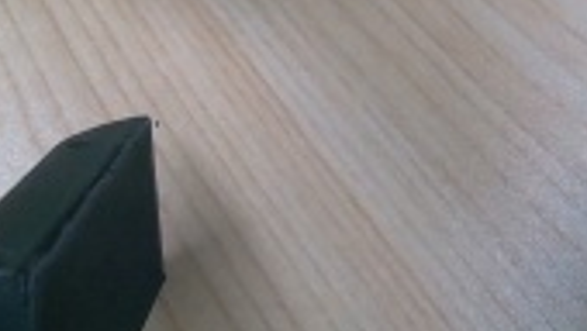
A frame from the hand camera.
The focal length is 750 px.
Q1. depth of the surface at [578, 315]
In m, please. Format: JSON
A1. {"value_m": 0.099}

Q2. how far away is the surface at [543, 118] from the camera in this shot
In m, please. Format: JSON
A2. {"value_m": 0.112}

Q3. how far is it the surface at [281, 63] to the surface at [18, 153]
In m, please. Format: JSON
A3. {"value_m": 0.042}

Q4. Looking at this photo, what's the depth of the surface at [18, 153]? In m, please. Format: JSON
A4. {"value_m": 0.116}

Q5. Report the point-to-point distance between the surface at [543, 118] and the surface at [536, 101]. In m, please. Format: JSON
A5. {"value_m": 0.003}

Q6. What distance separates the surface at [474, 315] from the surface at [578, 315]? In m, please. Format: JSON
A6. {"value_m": 0.014}

